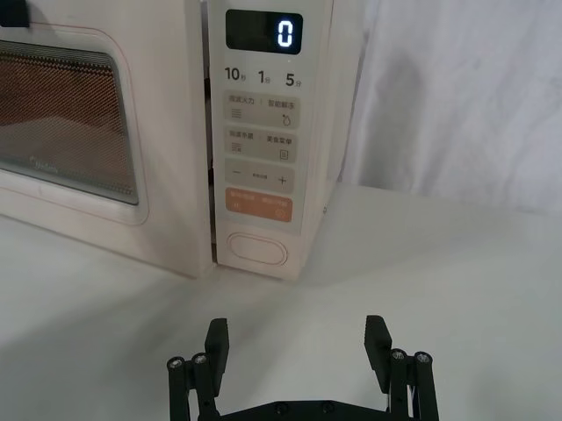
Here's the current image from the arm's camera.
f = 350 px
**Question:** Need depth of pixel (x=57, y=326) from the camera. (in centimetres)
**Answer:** About 27.9 cm

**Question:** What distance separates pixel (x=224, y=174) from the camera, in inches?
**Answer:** About 11.3 in

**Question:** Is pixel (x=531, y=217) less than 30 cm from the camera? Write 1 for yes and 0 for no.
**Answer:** 0

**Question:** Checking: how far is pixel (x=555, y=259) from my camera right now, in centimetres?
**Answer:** About 40.4 cm

